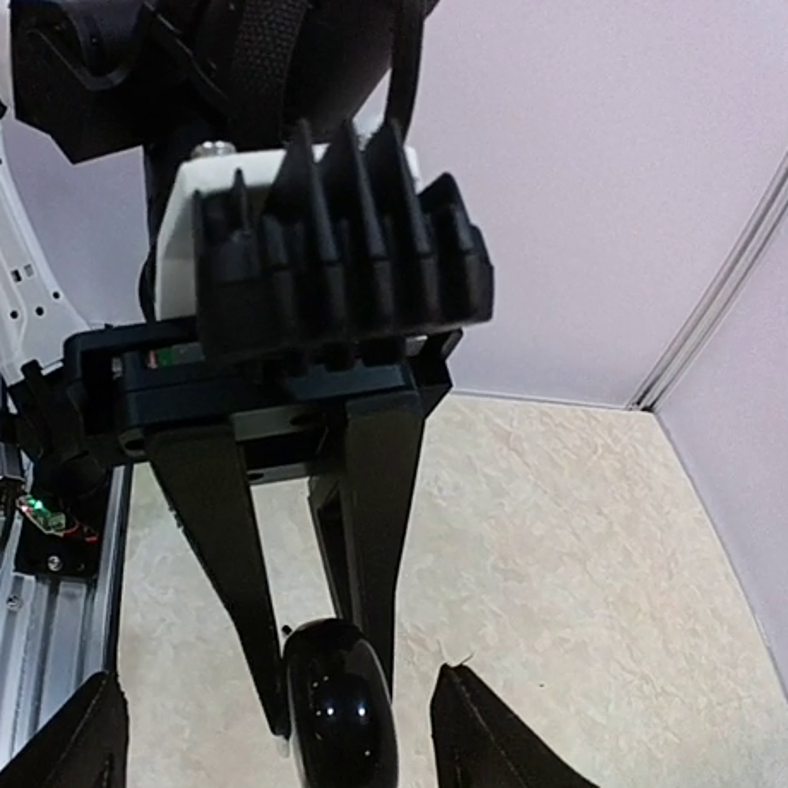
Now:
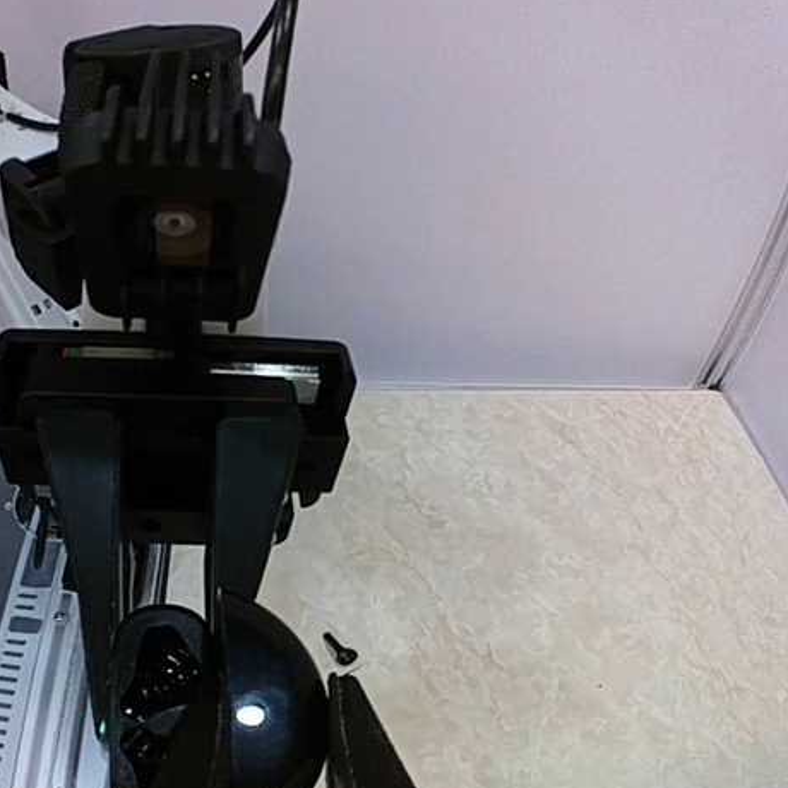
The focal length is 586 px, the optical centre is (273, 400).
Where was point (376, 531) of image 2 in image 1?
hidden
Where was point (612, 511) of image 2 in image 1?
[552, 520]
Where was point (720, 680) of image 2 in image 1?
[649, 685]
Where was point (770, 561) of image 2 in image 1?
[694, 576]
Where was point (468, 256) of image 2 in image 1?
hidden
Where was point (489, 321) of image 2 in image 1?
hidden
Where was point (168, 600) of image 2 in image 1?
[124, 586]
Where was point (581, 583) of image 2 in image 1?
[524, 587]
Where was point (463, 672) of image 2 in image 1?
[415, 668]
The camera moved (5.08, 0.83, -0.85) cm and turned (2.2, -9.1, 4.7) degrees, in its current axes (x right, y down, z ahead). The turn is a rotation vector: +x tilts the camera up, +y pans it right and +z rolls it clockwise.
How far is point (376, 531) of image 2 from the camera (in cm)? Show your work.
Match in image 1: hidden, so can't triangulate
Depth by eye ≈ 50.3 cm
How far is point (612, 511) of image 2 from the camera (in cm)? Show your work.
Match in image 1: (552, 520)
Lens distortion: too large to triangulate
Depth by eye ≈ 51.2 cm
